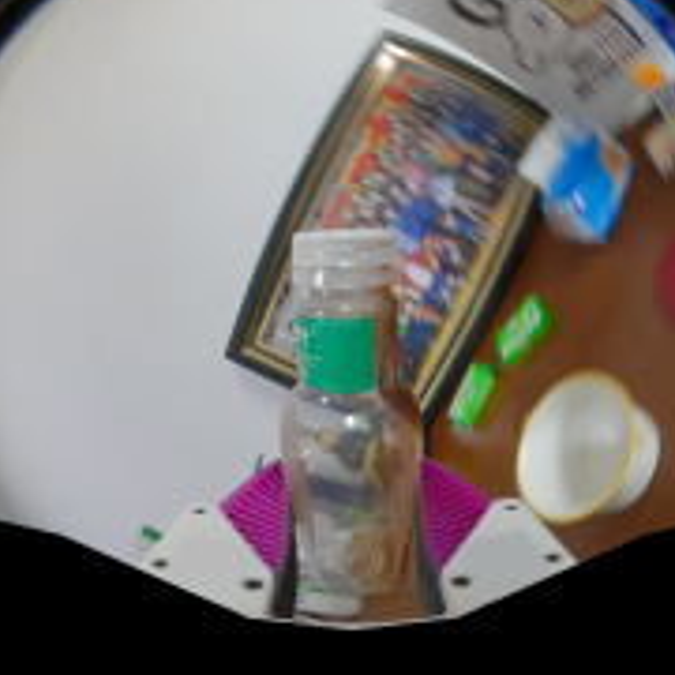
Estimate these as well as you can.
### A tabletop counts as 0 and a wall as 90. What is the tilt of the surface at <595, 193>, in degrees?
59 deg

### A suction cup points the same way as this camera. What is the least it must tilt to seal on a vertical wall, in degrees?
10 deg

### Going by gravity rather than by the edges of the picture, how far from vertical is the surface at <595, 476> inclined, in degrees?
61 deg

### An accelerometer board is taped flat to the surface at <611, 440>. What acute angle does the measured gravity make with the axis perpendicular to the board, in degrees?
24 deg

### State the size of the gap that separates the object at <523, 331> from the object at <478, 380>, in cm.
4 centimeters

